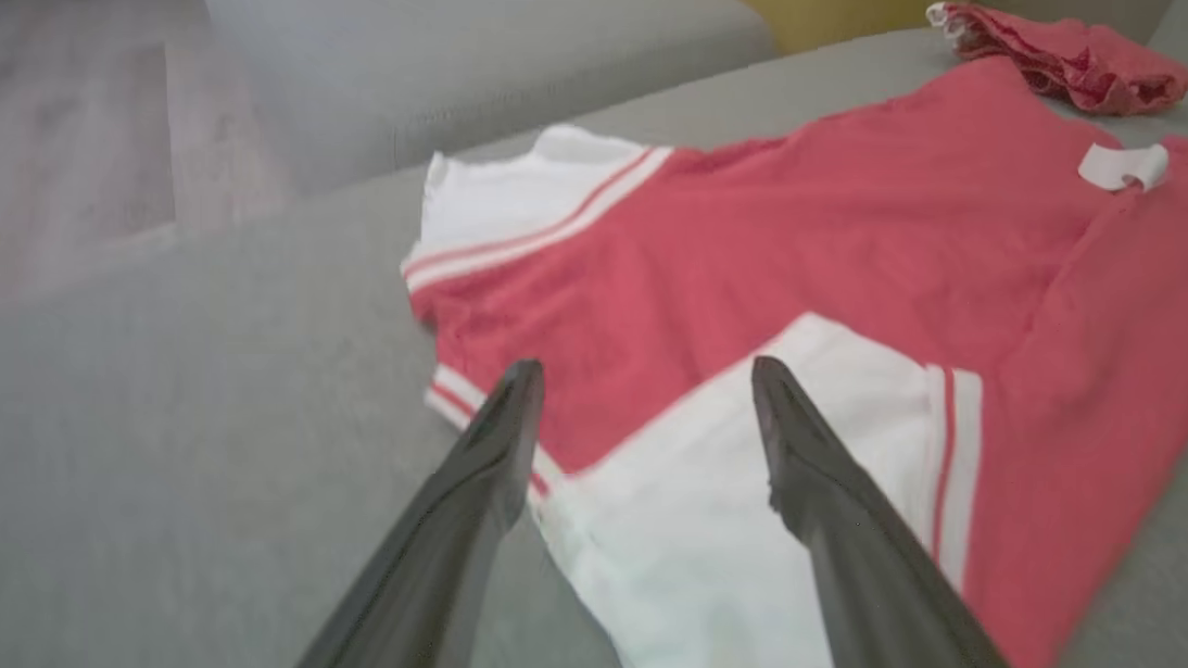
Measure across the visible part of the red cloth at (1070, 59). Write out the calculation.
True span ≈ 20.2 cm
Edges: (930, 6), (1178, 100)
Apparent span = √((1178 − 930)² + (100 − 6)²) = 265 px
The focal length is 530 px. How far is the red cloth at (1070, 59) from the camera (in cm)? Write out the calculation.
Depth = focal length × true span / apparent span = 530 × 20.2 / 265 = 40.4 cm
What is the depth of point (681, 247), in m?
0.247
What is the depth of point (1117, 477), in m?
0.177
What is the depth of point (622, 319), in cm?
21.6
